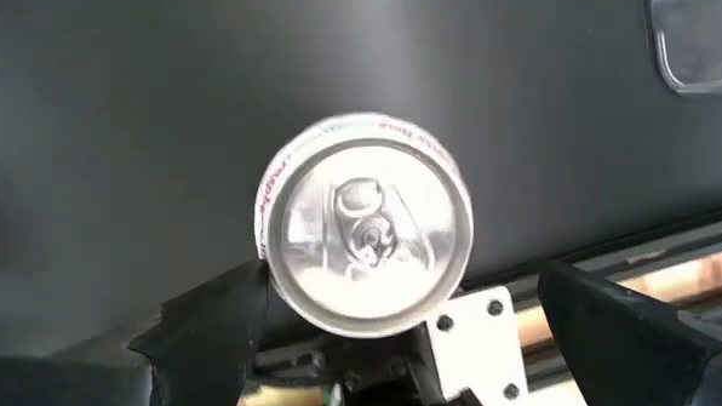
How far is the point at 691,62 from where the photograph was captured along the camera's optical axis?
233 millimetres

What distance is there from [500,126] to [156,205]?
209 mm

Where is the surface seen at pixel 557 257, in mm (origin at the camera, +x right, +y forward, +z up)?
(128, 250, -35)

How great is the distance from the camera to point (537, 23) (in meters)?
0.227

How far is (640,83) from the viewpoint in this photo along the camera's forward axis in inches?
9.50

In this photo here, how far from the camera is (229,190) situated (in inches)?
8.94

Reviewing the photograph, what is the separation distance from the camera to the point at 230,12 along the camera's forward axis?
0.208m

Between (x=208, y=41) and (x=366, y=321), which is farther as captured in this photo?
(x=208, y=41)

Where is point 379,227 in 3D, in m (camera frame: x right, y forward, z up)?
(0.005, 0.101, -0.006)

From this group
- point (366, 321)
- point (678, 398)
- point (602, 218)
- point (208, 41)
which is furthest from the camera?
point (602, 218)

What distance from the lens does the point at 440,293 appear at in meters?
0.105

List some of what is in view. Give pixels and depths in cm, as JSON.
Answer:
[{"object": "lone pink-and-white can", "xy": [365, 221], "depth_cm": 10.1}]

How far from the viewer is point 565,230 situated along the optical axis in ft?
0.828

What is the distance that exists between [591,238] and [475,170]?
9.3 centimetres

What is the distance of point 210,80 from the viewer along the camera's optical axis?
21.4 centimetres

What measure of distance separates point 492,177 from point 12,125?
27.2cm

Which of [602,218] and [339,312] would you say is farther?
[602,218]

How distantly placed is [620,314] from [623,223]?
0.218 m
